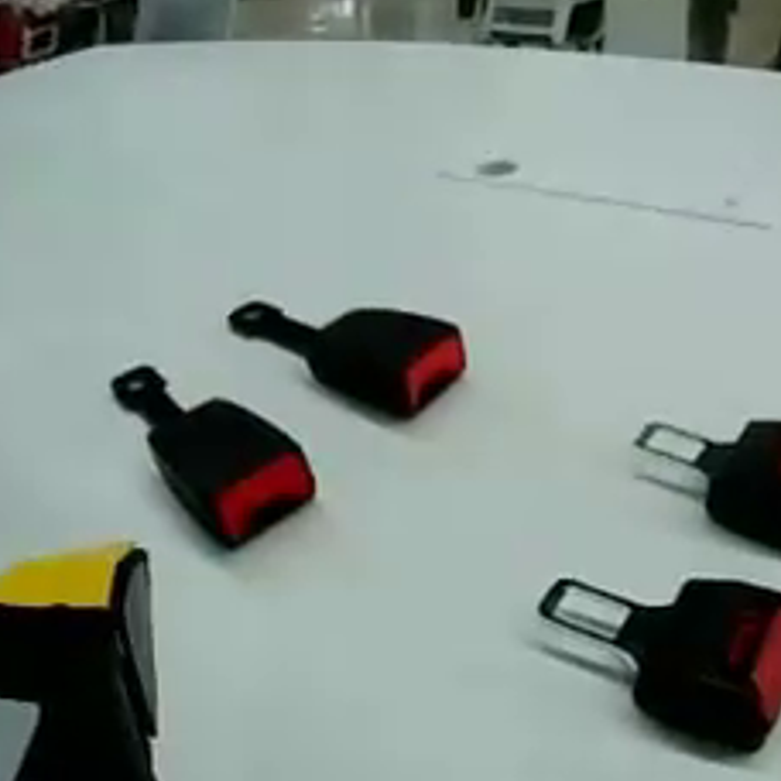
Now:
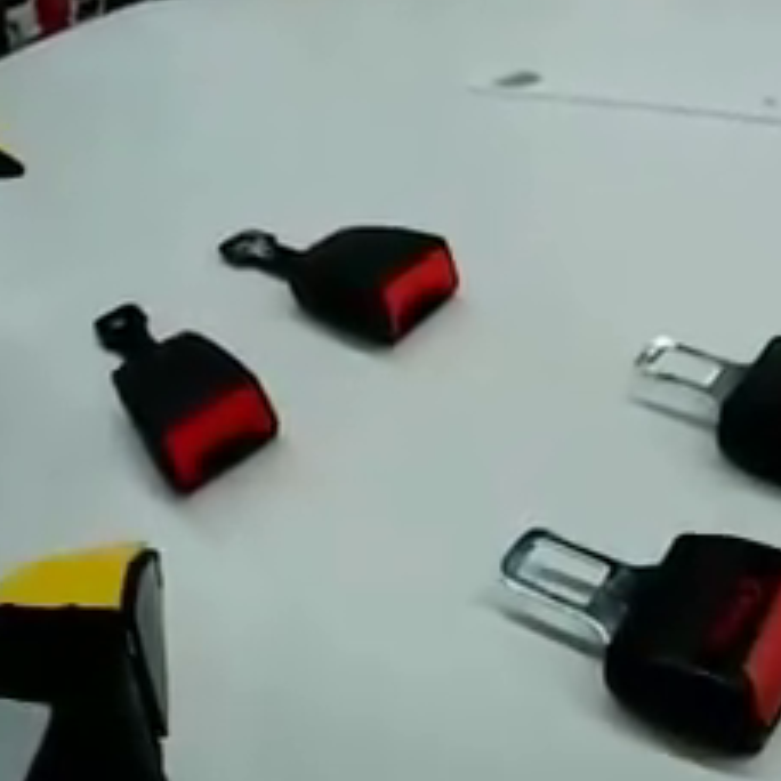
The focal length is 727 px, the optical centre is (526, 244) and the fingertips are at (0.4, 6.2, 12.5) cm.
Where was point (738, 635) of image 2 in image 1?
[744, 657]
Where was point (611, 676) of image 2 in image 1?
[639, 698]
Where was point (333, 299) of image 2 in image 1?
[353, 376]
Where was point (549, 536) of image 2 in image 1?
[577, 584]
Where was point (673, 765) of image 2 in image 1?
[696, 769]
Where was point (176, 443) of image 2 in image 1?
[224, 505]
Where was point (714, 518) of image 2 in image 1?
[712, 568]
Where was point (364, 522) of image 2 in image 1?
[404, 575]
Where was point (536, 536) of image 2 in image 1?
[566, 584]
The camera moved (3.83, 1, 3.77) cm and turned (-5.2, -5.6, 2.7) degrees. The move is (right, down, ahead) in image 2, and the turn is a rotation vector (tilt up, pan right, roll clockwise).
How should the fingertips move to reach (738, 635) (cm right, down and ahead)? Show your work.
Same point in image 1: (744, 657)
Lens distortion: too large to triangulate
Estimated depth ≈ 14.3 cm
Right of the camera ≈ 4.8 cm
Down from the camera ≈ 8.9 cm
From the fingertips = (right, down, depth) − fingertips = (4.8, 8.9, 14.3) − (0.4, 6.2, 12.5) = (4.4, 2.7, 1.8) cm
If I closed now, would that point be between the fingertips? no
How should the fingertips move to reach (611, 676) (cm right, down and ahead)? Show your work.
Same point in image 1: (639, 698)
Lens distortion: too large to triangulate
Estimated depth ≈ 15.5 cm
Right of the camera ≈ 2.1 cm
Down from the camera ≈ 10.6 cm
From the fingertips = (right, down, depth) − fingertips = (2.1, 10.6, 15.5) − (0.4, 6.2, 12.5) = (1.7, 4.4, 3.0) cm
If I closed now, would that point be between the fingertips? no
